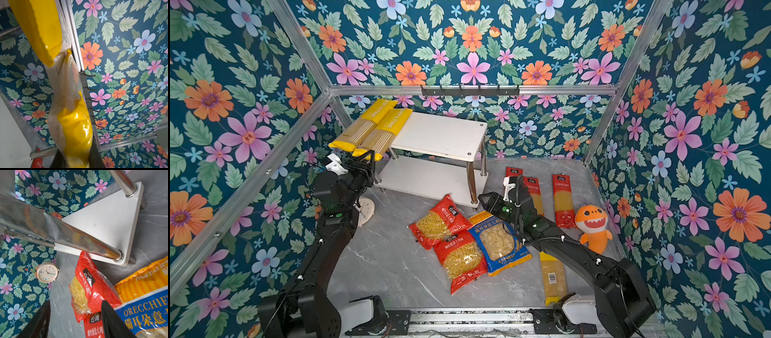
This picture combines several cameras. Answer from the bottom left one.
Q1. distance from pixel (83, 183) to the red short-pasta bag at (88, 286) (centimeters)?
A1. Roughly 43.9 cm

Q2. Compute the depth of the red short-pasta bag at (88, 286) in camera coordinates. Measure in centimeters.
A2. Roughly 28.6 cm

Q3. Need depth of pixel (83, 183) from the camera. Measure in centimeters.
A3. Roughly 44.8 cm

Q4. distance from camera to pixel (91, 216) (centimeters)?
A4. Roughly 35.5 cm

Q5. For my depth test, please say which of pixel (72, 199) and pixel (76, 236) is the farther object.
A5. Pixel (72, 199)

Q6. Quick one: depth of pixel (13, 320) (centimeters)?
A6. Roughly 55.7 cm

